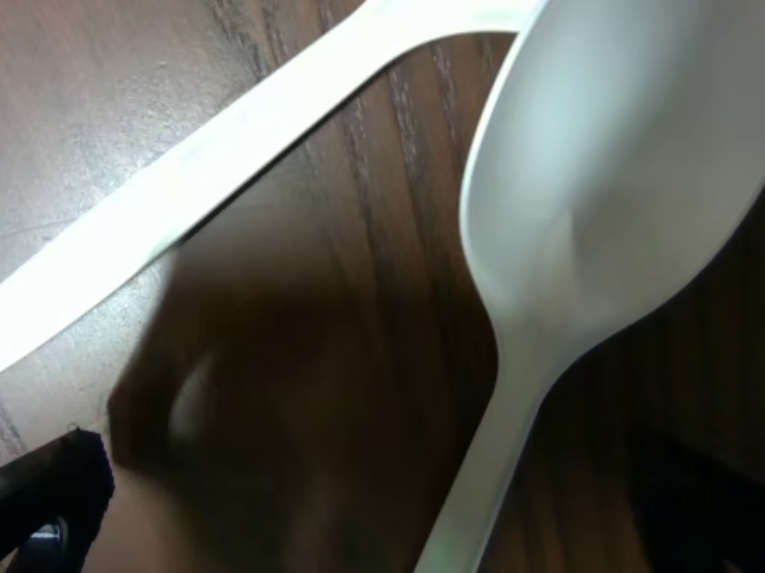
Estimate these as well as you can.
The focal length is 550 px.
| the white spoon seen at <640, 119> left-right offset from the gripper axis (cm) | right by 3.9 |
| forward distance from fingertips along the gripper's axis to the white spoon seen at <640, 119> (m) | 0.007 |
